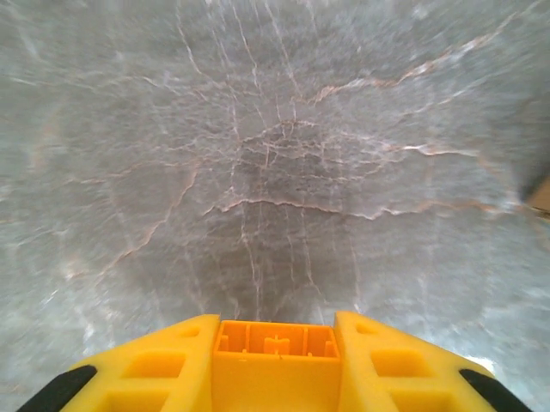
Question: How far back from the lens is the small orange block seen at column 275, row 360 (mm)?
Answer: 71 millimeters

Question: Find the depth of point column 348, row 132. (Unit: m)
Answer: 0.110 meters

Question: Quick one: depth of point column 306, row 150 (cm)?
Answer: 11.2 centimeters

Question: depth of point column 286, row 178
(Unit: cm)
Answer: 11.3 centimeters

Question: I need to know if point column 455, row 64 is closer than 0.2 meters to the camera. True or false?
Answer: True

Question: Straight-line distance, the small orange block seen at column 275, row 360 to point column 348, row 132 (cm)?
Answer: 7.3 centimeters

